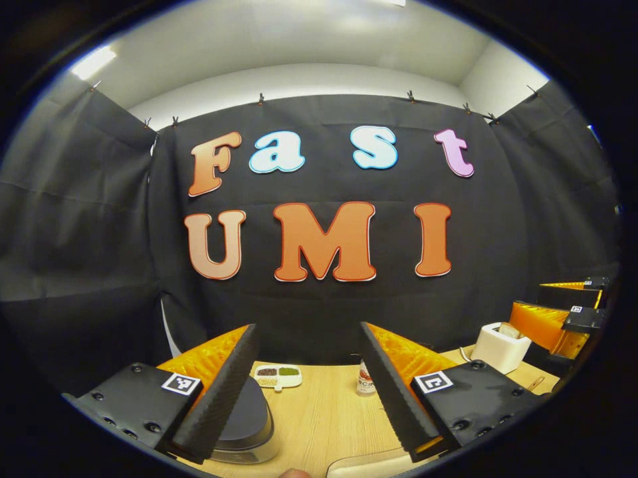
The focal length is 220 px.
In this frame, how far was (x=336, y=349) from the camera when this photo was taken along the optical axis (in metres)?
0.722

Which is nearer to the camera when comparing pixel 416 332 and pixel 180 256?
pixel 416 332

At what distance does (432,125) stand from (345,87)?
0.514 metres

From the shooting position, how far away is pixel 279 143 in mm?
831

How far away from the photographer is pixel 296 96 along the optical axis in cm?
84.7

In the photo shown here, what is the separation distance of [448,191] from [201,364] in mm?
911

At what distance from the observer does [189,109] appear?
926 mm

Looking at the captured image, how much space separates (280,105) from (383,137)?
0.538 metres

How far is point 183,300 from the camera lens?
87.1 centimetres

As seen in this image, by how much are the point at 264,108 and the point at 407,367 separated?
118.3 cm

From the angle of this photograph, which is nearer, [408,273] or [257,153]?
[408,273]

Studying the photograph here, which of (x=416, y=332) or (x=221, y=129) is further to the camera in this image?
(x=221, y=129)

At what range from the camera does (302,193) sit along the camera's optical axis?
31.08 inches

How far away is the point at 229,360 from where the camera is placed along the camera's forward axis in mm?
87

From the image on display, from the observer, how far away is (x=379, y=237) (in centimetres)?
72.8

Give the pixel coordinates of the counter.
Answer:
(322, 411)

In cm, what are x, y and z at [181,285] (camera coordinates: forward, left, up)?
(86.9, 67.5, -26.5)

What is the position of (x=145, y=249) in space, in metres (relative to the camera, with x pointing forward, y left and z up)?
(0.808, 0.867, -0.062)
